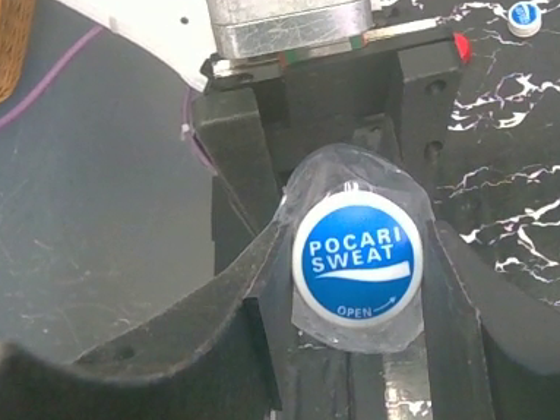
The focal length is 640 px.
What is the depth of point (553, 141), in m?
0.55
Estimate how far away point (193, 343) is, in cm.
7.5
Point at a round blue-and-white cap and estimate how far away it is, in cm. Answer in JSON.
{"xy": [356, 240], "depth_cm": 13.2}
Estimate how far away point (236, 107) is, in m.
0.21
